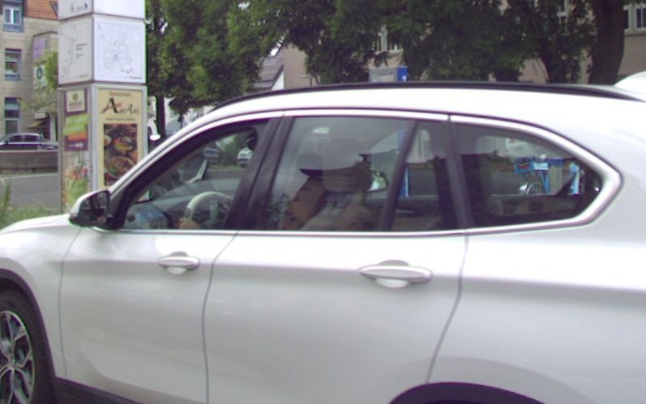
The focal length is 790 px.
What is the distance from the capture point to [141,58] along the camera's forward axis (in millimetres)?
9100

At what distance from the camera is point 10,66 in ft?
190

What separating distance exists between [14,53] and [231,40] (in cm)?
4254

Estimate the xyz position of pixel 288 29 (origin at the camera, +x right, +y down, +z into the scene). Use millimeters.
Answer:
(-638, -3021, 14098)

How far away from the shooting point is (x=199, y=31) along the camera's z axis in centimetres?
1912

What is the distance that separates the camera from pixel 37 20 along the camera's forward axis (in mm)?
55276

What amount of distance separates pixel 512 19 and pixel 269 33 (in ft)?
14.0

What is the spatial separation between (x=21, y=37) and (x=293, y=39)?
150 feet

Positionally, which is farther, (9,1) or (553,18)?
(9,1)

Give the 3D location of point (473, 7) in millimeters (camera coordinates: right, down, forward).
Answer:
(2524, -3165, 13151)

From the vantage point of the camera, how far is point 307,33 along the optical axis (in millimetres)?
14389

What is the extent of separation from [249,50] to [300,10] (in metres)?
1.64

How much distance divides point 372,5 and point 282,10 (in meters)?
1.85

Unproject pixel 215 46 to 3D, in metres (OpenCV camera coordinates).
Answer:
(-2.28, -3.19, 16.46)

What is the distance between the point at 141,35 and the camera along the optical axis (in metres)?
9.10

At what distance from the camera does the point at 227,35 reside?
56.0ft

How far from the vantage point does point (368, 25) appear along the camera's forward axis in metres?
13.1

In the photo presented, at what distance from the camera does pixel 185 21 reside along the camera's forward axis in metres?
17.3

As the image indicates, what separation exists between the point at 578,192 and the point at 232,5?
1315 cm
